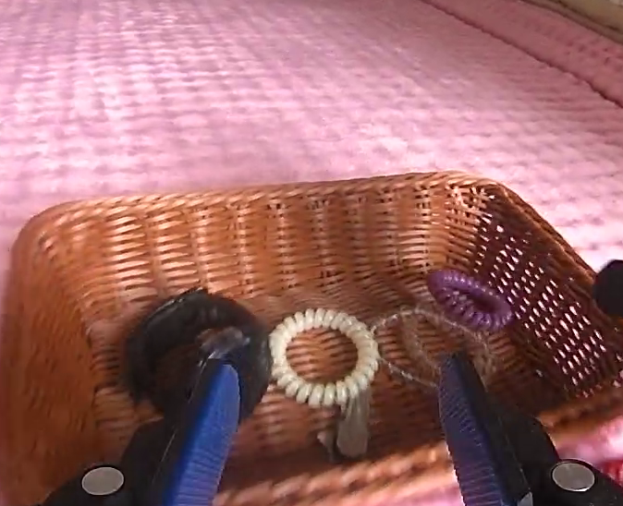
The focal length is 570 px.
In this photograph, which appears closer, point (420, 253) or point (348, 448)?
point (348, 448)

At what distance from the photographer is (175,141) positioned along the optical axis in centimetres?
48.3

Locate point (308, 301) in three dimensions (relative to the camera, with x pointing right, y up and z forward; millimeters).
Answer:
(-2, -28, 326)

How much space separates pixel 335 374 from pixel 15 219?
0.840ft

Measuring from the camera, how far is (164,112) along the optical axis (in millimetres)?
531

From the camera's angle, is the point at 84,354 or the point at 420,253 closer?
the point at 84,354

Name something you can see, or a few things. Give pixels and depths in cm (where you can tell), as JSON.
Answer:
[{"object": "brown wicker basket", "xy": [65, 285], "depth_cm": 27.8}, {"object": "cream coil band", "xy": [325, 359]}, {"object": "black coil band", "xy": [166, 331]}, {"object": "purple coil band", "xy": [469, 301]}]

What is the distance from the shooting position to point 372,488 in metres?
0.177

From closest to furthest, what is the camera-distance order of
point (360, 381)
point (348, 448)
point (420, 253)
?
point (348, 448) → point (360, 381) → point (420, 253)

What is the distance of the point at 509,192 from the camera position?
1.133ft

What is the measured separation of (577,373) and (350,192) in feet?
0.543

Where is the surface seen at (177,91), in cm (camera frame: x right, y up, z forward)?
(-14.4, 17.0, 57.7)

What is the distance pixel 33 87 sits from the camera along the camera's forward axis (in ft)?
1.843

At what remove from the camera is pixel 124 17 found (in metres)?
0.834

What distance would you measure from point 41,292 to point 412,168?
339 mm

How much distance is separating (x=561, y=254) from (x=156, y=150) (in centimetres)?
33.1

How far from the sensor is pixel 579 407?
20.9cm

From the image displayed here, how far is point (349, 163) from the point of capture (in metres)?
0.481
